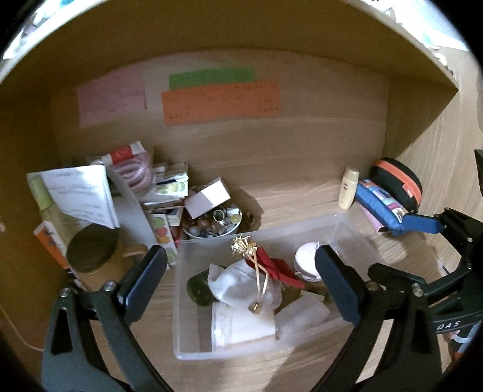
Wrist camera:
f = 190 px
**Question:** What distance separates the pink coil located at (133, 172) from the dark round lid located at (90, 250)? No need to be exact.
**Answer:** About 12 cm.

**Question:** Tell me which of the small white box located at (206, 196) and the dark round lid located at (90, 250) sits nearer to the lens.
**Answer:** The dark round lid.

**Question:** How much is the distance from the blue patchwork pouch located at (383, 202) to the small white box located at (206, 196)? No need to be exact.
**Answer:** About 36 cm.

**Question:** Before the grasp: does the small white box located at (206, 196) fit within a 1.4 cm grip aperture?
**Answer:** No.

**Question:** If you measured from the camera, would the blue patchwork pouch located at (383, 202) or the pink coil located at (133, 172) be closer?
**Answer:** The pink coil.

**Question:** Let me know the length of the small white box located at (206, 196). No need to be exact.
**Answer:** About 7 cm.

